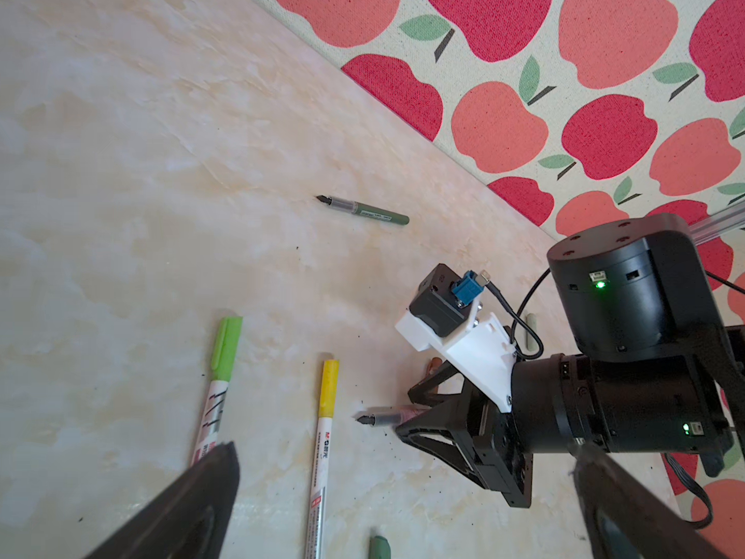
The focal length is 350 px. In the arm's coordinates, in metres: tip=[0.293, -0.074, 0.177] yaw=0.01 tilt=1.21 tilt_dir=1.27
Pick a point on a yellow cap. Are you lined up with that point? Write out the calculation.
Yellow cap: at (331, 365)
Going straight down, the gripper lands at: (215, 501)
Offset right in the picture ≈ 0.057 m
Offset up in the picture ≈ 0.084 m
Picture right, in the arm's axes = (cos(yaw), sin(yaw)) = (cos(0.01), sin(0.01)) = (1.000, 0.010)
Picture up, in the arm's axes = (-sin(yaw), cos(yaw)) = (-0.010, 1.000)
Move = offset right × picture right + offset up × picture up = 0.057 × (1.000, 0.010) + 0.084 × (-0.010, 1.000) = (0.056, 0.085) m
Goal = tip + move = (0.293, -0.074) + (0.056, 0.085) = (0.349, 0.011) m
Length of the move = √(0.056² + 0.085²) = 0.102 m
Lined up (within 0.02 m)? 0.102 ≥ 0.02, so no
